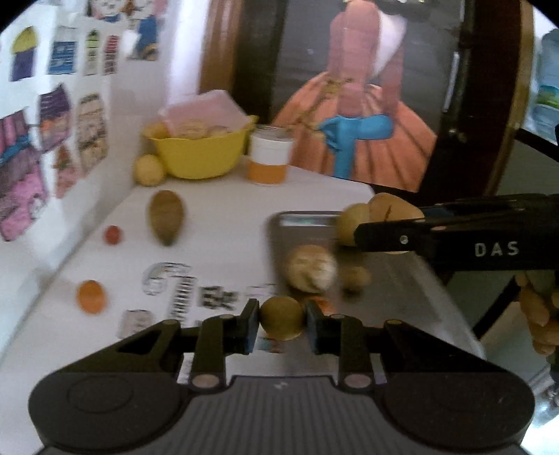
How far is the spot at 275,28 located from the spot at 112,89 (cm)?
55
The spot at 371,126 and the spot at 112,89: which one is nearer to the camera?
spot at 112,89
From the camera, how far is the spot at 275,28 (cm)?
56
